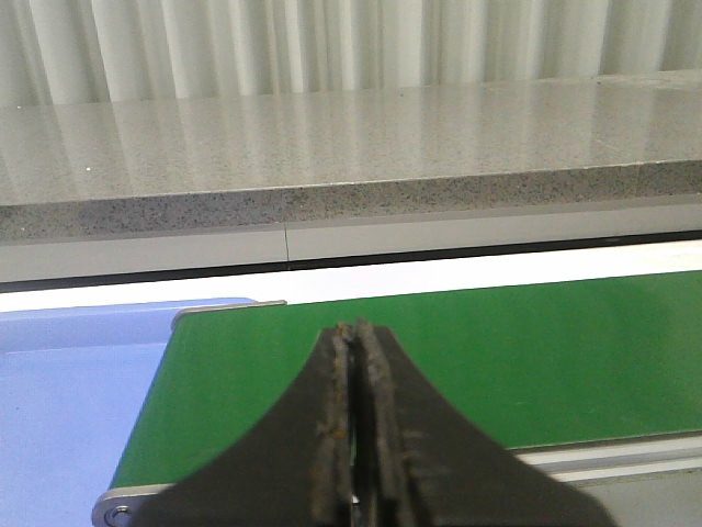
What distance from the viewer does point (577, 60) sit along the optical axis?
1.011m

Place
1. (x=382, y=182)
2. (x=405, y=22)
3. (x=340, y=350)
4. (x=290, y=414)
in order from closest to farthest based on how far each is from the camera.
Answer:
1. (x=290, y=414)
2. (x=340, y=350)
3. (x=382, y=182)
4. (x=405, y=22)

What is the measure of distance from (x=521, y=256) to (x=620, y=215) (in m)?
0.112

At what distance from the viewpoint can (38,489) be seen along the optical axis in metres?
0.322

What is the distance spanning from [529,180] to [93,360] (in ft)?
1.395

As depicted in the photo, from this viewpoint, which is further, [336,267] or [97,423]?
[336,267]

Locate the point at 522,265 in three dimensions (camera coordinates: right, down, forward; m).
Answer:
(0.174, 0.024, 0.551)

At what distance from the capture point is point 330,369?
9.1 centimetres

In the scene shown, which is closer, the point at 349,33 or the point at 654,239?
the point at 654,239

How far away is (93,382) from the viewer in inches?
15.91

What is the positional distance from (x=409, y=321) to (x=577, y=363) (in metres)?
0.101

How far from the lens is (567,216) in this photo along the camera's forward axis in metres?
0.568

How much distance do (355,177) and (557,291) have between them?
9.29 inches

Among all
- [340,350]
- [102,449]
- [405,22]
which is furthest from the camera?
[405,22]

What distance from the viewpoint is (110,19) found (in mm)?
934

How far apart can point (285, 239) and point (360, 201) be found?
87 millimetres

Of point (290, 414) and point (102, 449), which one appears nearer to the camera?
point (290, 414)

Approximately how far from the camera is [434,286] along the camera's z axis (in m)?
0.519

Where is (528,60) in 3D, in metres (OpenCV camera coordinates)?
(0.327, -0.334, 1.009)

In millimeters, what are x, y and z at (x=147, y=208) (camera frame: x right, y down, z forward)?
(-196, -32, 521)

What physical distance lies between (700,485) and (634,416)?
0.054 m

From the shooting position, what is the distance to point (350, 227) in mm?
553

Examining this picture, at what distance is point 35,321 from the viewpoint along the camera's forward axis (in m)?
0.433
